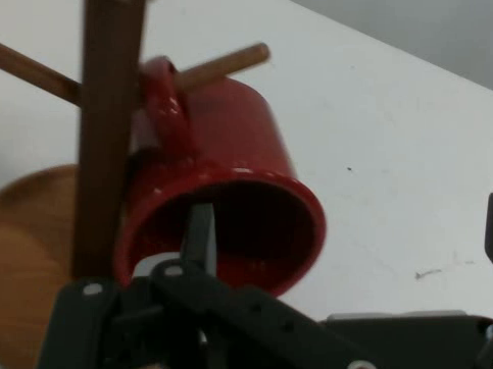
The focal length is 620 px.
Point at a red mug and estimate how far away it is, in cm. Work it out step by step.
Location: (209, 143)
Edges: (133, 170), (314, 196)
Size in the image = sqrt((314 - 133)**2 + (196 - 170)**2) = 183 px
Physical size ~ 8.5 cm
Distance = focal length * physical size / size in the image = 620 * 8.5 / 183 = 28.8 cm
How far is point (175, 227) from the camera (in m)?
0.35
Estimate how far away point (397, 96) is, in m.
0.56
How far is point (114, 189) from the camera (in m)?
0.29
